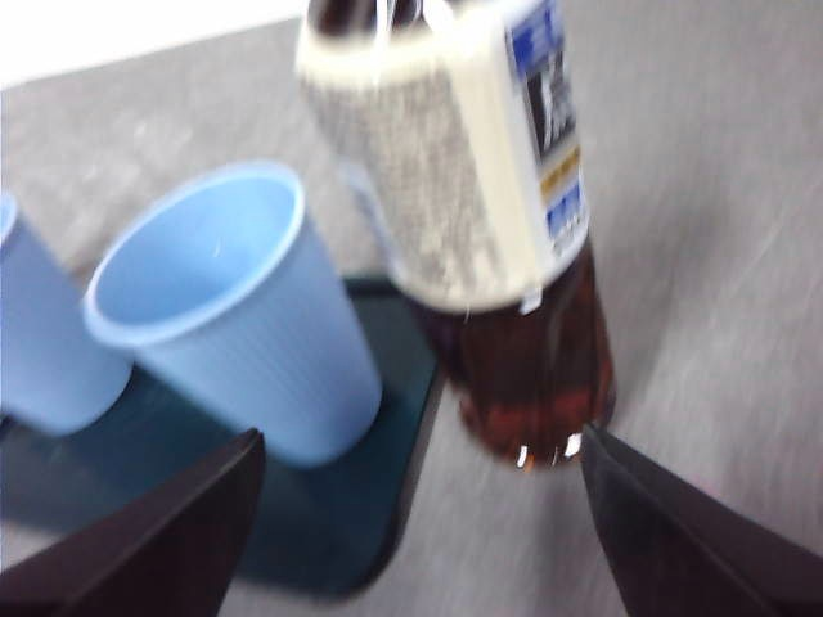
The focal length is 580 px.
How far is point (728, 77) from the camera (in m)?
0.35
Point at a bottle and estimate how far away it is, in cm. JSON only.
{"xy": [439, 99], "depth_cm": 11.1}
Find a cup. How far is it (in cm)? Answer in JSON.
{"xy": [212, 277], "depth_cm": 25.1}
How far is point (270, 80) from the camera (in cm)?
57.2
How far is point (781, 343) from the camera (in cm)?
23.2
